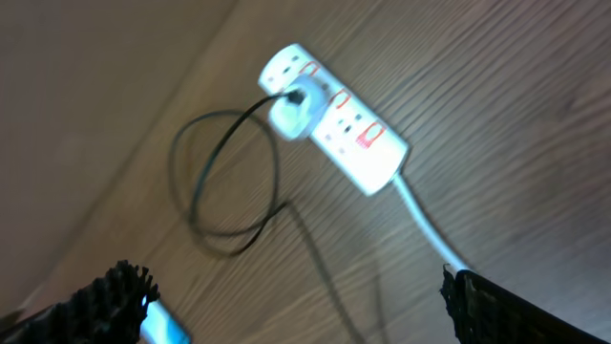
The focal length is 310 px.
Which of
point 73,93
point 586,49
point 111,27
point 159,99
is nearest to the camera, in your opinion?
point 586,49

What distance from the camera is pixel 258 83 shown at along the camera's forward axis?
42.7cm

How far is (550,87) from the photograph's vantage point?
0.280 m

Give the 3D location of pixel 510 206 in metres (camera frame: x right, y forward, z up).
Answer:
(0.202, 0.298, -0.035)

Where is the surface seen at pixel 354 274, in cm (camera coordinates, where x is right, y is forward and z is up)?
(6.3, 37.5, -12.6)

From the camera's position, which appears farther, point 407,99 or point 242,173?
point 242,173

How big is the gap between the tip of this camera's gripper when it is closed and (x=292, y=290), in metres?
0.347

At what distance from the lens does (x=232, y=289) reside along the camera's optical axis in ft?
1.525

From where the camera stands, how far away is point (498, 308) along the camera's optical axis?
7.4cm

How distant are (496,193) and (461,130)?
0.232 feet

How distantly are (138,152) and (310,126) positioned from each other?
36.3cm

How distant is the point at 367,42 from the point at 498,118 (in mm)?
162

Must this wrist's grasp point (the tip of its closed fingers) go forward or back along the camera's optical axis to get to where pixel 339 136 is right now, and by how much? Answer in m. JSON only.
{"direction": "forward", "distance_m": 0.256}

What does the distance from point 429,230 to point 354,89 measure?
0.180 m

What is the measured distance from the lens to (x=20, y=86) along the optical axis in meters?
0.353

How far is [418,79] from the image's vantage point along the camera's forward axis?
1.089 ft

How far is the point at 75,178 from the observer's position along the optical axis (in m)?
0.529

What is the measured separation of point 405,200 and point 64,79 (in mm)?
433

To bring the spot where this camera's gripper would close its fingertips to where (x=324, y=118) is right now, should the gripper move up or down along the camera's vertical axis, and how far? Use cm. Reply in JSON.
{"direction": "up", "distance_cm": 9.4}

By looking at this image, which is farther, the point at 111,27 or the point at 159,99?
the point at 159,99

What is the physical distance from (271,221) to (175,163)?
20.4 centimetres

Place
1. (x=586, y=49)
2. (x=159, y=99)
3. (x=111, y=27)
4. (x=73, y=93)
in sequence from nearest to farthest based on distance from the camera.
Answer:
(x=586, y=49), (x=111, y=27), (x=73, y=93), (x=159, y=99)

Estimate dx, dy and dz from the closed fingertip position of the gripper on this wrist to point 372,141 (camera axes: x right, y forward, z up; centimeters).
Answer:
(7.6, 23.8, 6.5)

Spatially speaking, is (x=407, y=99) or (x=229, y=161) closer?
(x=407, y=99)

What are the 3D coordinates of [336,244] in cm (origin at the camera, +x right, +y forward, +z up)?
(4.2, 38.4, -9.1)

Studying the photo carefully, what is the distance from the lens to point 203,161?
0.480m

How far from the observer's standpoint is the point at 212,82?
466mm
